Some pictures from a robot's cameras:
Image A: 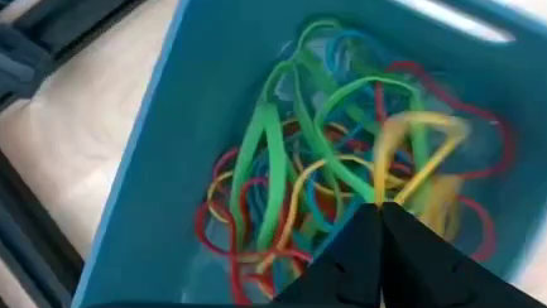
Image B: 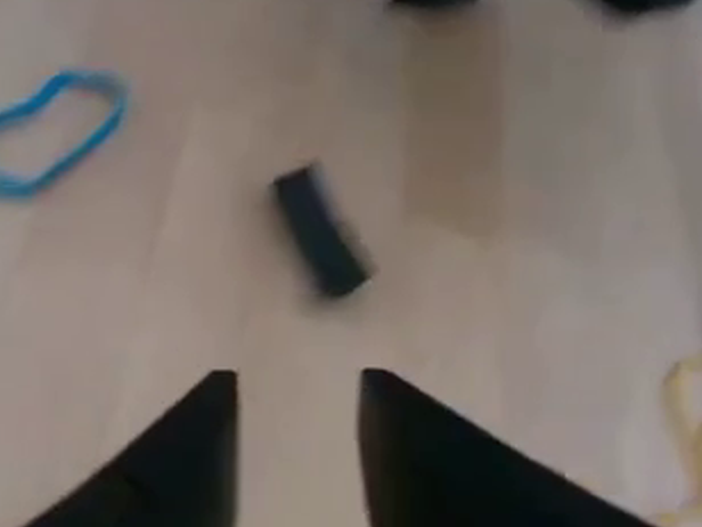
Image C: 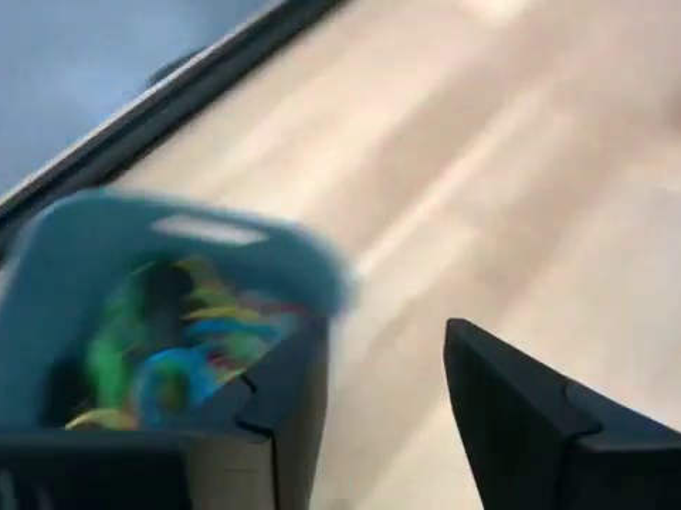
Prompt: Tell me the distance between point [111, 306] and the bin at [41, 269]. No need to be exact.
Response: about 2 inches

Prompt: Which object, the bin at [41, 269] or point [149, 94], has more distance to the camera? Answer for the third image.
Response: point [149, 94]

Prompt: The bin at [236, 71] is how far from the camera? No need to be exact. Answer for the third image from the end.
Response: about 7 inches

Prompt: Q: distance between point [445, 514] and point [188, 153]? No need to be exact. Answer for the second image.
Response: about 9 inches

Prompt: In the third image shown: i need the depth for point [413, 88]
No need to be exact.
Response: about 13 inches

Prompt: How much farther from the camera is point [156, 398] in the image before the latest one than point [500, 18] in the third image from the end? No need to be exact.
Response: 5 inches

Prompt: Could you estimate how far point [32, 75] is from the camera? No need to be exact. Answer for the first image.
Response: about 8 inches

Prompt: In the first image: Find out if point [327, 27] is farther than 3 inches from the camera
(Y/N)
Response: Y

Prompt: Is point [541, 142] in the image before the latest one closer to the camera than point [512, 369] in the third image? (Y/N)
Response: N

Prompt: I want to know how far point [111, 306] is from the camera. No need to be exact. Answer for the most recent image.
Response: about 10 inches

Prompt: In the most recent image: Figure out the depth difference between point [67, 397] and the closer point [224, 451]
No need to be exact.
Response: about 7 inches

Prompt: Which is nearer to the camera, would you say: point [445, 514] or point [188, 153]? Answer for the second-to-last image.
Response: point [445, 514]

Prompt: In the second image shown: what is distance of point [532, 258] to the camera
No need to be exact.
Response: about 13 inches

